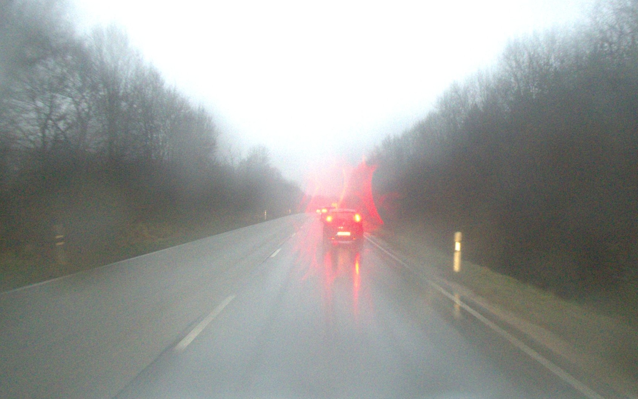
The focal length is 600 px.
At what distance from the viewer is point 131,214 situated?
31471 millimetres

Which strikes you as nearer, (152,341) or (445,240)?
(152,341)

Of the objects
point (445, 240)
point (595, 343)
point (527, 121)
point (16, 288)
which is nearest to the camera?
point (595, 343)

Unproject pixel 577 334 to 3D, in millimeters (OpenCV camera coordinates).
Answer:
(3269, 1632, 7468)

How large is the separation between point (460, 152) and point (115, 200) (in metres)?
18.0

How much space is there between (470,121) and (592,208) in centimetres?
1363

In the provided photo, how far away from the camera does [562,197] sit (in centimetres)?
1888

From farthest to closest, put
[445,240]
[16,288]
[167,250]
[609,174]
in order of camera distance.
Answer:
[167,250], [609,174], [445,240], [16,288]

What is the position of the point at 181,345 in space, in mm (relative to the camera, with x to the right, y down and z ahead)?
(-1514, 1530, 6645)

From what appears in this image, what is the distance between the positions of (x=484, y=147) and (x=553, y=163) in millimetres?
7946

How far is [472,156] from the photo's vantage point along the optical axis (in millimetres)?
29885

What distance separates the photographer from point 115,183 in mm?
30686

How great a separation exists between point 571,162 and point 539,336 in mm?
13738

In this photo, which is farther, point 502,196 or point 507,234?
point 502,196

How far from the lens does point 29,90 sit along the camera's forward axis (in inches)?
903

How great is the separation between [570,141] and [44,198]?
67.6ft

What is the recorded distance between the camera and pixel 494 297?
33.6 feet

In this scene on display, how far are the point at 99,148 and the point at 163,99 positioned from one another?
14.1 m

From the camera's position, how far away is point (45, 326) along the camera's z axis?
7.59 metres

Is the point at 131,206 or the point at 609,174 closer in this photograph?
the point at 609,174

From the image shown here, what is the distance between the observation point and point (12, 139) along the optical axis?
69.5 ft

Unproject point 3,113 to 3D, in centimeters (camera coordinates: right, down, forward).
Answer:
(-1121, -291, 2173)

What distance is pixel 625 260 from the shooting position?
15928 mm
